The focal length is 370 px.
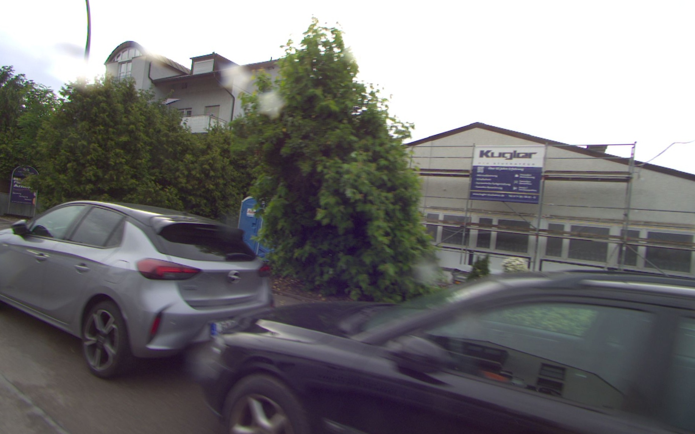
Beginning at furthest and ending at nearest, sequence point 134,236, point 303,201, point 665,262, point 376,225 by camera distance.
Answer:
point 665,262 → point 303,201 → point 376,225 → point 134,236

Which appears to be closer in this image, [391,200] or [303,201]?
[391,200]

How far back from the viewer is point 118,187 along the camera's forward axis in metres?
11.5

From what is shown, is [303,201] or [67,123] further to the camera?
[67,123]

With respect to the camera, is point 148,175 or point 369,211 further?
point 148,175

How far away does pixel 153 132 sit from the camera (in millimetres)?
13227

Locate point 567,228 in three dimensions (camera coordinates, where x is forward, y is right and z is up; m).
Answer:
(13.74, 8.04, -0.41)

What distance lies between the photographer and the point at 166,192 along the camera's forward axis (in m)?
13.0

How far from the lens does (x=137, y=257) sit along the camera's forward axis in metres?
3.16

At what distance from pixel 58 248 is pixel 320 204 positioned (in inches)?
132

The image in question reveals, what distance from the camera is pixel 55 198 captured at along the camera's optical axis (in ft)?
36.6

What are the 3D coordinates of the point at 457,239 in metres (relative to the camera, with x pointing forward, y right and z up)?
(15.67, 4.59, -0.90)

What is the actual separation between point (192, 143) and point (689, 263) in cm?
1728

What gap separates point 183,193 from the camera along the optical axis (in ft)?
43.9

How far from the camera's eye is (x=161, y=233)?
337 centimetres

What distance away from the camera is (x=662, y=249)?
12316 mm

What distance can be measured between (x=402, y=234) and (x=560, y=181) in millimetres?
10173

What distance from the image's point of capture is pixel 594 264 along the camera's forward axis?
1319cm

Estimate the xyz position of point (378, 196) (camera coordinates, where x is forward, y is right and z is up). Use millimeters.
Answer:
(6128, 500, 319)

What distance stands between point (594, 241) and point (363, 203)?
417 inches

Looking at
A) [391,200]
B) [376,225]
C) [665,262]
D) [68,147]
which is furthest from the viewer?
[665,262]

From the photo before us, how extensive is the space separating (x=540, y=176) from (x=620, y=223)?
2775 mm

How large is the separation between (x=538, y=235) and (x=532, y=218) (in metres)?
1.15
